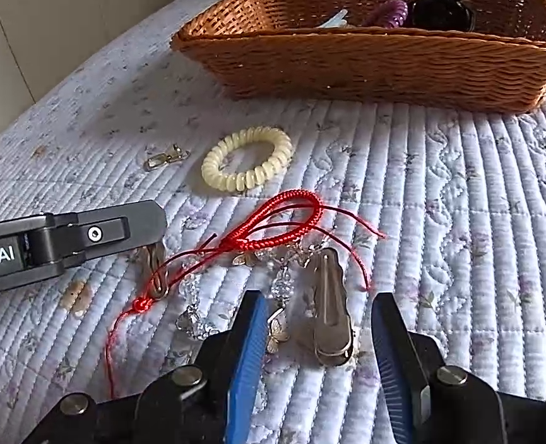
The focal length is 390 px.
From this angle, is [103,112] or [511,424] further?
[103,112]

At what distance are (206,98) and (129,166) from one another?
91 mm

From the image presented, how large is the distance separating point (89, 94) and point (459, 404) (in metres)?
0.440

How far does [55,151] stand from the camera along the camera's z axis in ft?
1.013

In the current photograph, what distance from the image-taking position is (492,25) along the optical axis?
288 mm

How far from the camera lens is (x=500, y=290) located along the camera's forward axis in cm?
14.0

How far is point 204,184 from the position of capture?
0.232 meters

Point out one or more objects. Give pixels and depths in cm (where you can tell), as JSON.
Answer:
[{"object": "purple coil tie", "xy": [387, 12]}, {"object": "metal clip", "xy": [331, 314], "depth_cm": 15.3}, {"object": "cream coil hair tie", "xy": [248, 158]}, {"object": "gold clasp", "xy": [162, 158], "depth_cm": 26.0}, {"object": "wicker basket", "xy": [384, 72], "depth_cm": 22.4}, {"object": "red cord bracelet", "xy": [281, 225]}]

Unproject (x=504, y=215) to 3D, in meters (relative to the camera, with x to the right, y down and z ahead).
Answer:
(0.113, -0.002, 0.166)

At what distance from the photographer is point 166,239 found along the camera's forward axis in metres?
0.203

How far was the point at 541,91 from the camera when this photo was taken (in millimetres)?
195

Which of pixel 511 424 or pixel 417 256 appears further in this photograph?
pixel 417 256

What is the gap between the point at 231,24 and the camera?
30.8 cm

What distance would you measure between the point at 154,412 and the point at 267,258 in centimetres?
11.4

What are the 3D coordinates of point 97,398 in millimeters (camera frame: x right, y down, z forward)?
(-79, 77, 146)

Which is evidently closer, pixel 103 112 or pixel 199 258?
pixel 199 258

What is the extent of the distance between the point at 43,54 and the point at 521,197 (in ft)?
4.401

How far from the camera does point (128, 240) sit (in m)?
0.148
